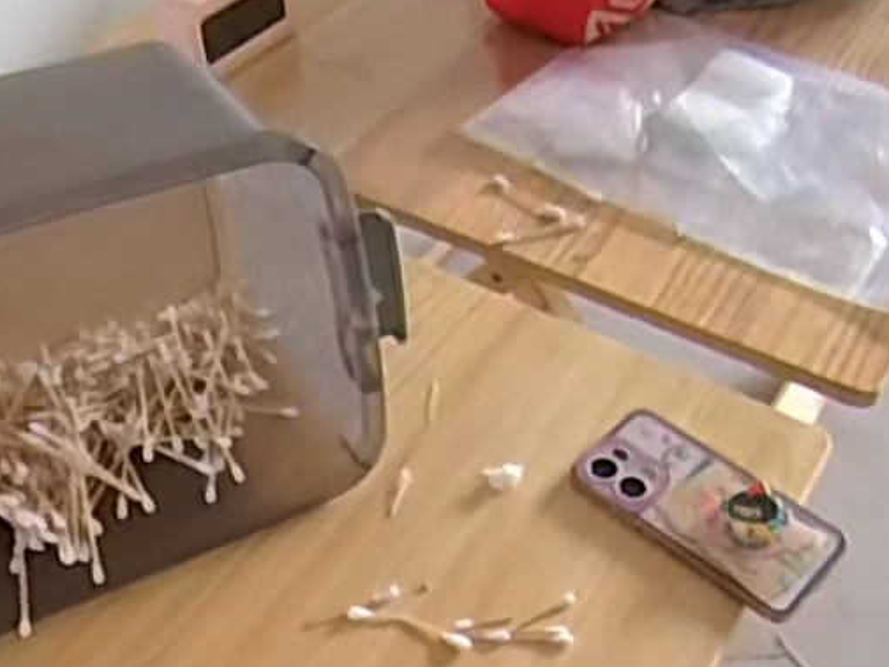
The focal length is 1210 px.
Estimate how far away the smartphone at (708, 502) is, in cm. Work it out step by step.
Edges: (601, 437), (818, 584)
Real size parallel to the image plane ≈ 16.2 cm
Size in pixels = √((818 − 601)² + (584 − 437)²) = 262 px
Depth = focal length × real size / size in pixels = 1210 × 16.2 / 262 = 74.8 cm
